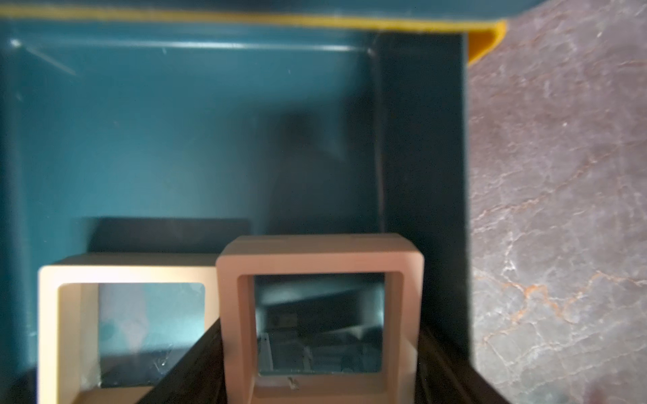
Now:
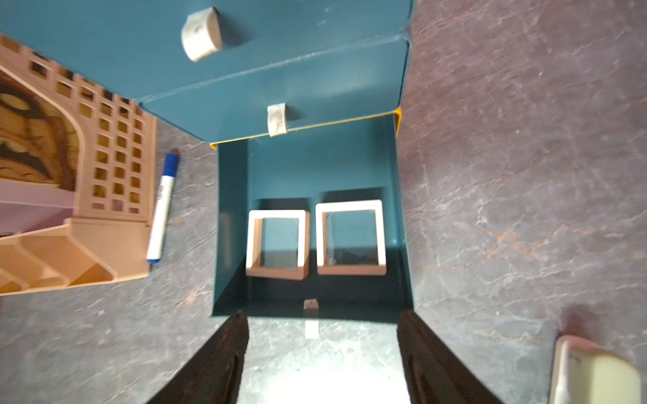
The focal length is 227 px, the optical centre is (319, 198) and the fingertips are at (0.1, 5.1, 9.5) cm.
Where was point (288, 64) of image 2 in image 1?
out of view
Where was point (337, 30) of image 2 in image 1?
out of view
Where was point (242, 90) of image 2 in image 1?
out of view
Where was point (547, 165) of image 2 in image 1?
[592, 182]
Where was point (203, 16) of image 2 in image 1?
out of view
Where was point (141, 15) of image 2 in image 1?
out of view
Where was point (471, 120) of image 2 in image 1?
[509, 95]
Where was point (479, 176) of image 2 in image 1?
[512, 194]
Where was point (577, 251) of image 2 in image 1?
[608, 306]
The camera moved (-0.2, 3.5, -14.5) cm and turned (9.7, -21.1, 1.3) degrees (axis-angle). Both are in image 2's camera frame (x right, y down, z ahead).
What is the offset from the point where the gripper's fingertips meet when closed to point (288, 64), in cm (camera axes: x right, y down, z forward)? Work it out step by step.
In image 1: out of view, so can't triangulate
Depth ~ 12.8 cm
Right of the camera ~ -1.7 cm
Down from the camera ~ -7.0 cm
From the fingertips = (right, down, depth) - fingertips = (-1.7, -7.0, 12.8) - (0.1, 5.1, 9.5) = (-1.8, -12.1, 3.3) cm
Is that point where the fingertips would close? no
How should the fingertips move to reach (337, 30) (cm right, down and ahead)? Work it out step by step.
In image 1: out of view, so can't triangulate
Depth ~ 10.9 cm
Right of the camera ~ 0.9 cm
Down from the camera ~ -7.6 cm
From the fingertips = (right, down, depth) - fingertips = (0.9, -7.6, 10.9) - (0.1, 5.1, 9.5) = (0.8, -12.7, 1.4) cm
Is that point where the fingertips would close? no
